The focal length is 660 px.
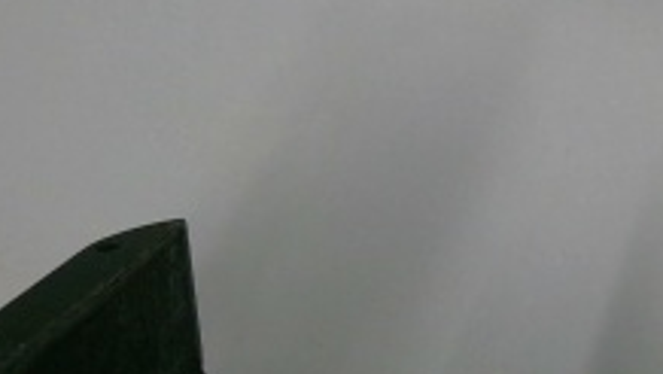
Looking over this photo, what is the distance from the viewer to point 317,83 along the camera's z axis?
0.187 metres

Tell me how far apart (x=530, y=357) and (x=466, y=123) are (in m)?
0.064

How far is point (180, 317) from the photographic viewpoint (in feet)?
0.275

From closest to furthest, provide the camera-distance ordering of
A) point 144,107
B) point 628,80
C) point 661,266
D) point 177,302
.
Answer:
point 177,302, point 661,266, point 628,80, point 144,107

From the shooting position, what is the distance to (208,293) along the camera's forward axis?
16.7cm

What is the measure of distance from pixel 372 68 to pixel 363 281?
61mm

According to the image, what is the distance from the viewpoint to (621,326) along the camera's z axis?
14.6 cm

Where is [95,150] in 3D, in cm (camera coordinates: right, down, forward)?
(-6.1, -0.9, 18.9)

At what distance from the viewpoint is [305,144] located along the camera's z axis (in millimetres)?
180

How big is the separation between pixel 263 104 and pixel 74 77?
0.054 meters

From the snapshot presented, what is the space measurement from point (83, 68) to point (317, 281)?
9.3cm

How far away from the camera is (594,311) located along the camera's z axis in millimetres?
148

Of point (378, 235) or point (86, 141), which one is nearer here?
point (378, 235)

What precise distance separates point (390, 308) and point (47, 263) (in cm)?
8.6

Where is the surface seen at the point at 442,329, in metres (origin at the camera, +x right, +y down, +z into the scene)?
(0.026, 0.034, 0.153)

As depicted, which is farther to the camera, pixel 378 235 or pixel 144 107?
pixel 144 107

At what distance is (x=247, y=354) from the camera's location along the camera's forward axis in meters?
0.159

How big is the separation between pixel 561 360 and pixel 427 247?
42mm

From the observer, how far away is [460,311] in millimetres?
154

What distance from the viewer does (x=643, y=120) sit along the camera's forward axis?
166 mm

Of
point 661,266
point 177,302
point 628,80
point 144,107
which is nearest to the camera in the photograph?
point 177,302

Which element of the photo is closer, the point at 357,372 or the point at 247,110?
the point at 357,372

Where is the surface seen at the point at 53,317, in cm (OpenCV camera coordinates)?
(-2.5, 1.2, 6.6)
